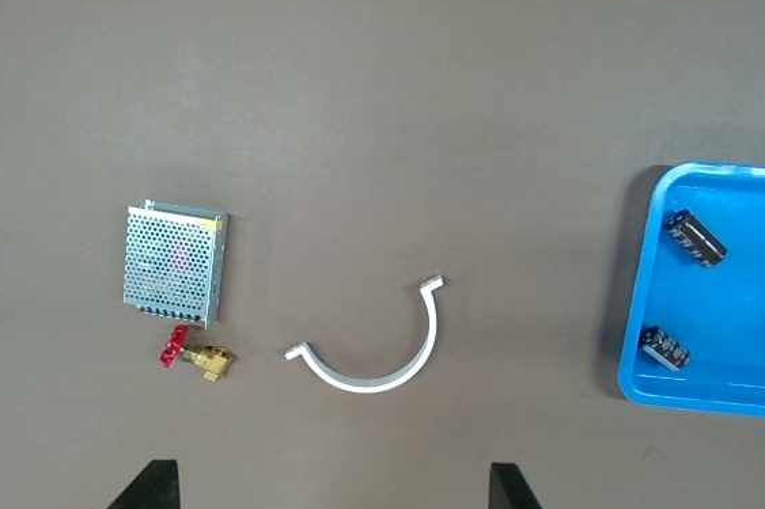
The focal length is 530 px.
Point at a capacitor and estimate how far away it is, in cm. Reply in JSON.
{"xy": [690, 232], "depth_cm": 54.1}
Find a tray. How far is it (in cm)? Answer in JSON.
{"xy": [730, 312], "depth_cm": 58.1}
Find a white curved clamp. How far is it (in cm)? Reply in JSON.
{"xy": [352, 384], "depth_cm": 61.4}
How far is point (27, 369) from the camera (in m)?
0.660
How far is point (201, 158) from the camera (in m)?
0.588
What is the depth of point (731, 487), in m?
0.626
